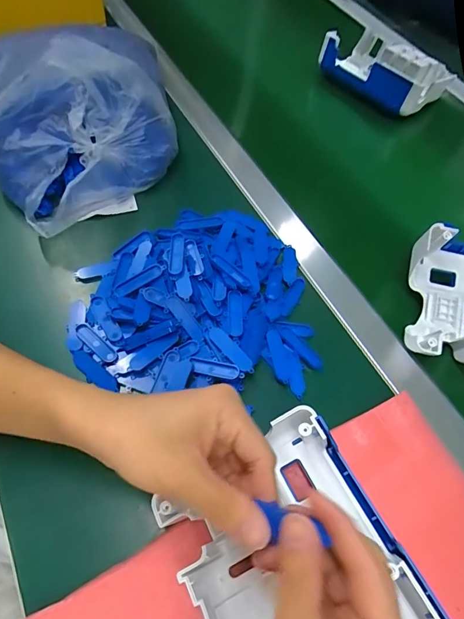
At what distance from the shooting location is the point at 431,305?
40.5cm

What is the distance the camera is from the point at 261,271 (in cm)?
42.3

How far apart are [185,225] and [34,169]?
0.179 m

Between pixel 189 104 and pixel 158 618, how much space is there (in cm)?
114.6

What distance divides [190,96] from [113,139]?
2.414 ft

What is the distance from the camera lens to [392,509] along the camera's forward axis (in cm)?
31.1

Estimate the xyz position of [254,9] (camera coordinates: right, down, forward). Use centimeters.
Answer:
(5.9, -78.2, 105.2)

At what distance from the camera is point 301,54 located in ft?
3.652

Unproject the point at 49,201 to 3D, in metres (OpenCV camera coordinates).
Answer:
(-0.210, -0.123, 0.452)

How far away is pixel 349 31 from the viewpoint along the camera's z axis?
3.272 feet

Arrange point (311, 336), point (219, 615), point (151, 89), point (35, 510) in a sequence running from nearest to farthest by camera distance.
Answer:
point (219, 615)
point (35, 510)
point (311, 336)
point (151, 89)

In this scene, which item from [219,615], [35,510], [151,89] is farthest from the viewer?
[151,89]

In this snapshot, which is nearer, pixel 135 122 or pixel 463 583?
pixel 463 583

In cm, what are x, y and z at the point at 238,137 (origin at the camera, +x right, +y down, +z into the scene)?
(2.4, -61.0, 141.1)

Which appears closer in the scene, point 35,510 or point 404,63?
point 35,510

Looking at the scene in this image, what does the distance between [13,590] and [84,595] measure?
13.9 cm

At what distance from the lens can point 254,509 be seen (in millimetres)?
203

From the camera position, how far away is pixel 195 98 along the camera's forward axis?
3.623ft

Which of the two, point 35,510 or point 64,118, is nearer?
point 35,510

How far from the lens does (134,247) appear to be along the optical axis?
0.437 meters

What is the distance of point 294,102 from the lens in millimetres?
1216

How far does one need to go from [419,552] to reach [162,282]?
31.6 centimetres

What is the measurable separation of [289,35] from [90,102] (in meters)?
0.868
